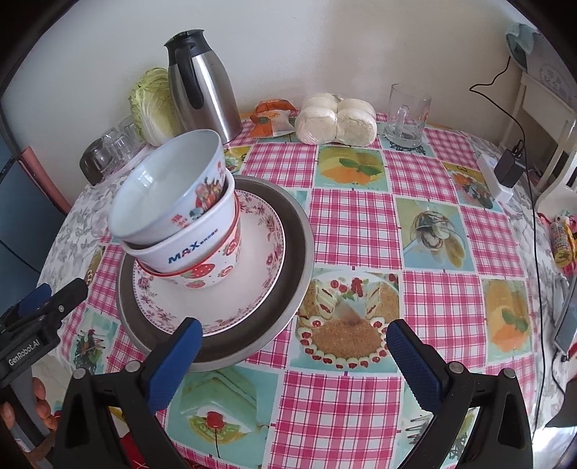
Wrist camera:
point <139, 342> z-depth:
163 millimeters.
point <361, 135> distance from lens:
336 millimeters.
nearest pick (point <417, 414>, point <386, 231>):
Point <417, 414>.
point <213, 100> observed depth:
330 millimeters.
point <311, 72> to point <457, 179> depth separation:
104 millimeters.
